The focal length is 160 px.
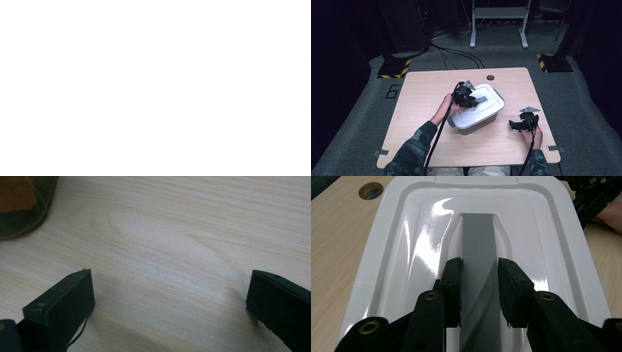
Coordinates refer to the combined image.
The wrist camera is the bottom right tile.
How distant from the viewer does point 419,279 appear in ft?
0.351

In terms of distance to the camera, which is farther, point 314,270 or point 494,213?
point 314,270

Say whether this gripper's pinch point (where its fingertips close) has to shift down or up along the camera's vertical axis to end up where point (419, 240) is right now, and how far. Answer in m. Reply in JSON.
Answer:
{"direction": "up", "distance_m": 0.026}

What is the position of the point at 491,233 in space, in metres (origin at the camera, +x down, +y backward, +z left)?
(-0.021, -0.109, -0.017)

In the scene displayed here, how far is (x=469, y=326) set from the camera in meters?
0.086

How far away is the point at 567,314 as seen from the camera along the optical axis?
58mm

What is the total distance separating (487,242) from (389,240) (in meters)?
0.071

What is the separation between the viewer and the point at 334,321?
0.225 meters

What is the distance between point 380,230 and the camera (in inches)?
4.66

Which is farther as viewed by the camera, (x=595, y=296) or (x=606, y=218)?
(x=606, y=218)

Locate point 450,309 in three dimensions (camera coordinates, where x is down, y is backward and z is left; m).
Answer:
(0.022, -0.077, 0.008)

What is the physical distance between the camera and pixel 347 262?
0.856 feet

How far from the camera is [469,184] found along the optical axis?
0.151 meters

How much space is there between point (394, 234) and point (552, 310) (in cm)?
11.7

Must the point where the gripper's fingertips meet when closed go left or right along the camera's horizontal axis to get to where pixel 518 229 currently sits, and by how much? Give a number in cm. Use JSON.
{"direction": "right", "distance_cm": 3.2}

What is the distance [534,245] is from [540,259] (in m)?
0.013

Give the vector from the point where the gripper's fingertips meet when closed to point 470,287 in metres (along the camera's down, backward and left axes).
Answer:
(0.006, 0.020, 0.007)

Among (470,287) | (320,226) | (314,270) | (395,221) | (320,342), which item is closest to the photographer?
(470,287)

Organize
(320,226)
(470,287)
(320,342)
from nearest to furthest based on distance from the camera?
(470,287)
(320,342)
(320,226)

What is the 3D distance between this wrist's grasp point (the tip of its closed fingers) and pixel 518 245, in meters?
0.036

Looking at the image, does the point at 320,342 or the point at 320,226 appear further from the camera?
the point at 320,226

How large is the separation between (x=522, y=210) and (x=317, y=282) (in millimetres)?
312

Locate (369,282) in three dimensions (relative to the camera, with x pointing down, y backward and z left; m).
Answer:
(0.011, -0.098, 0.060)

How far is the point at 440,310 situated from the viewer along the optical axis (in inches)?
2.41

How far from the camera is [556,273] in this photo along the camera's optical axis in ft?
0.351

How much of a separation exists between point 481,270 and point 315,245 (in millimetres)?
324
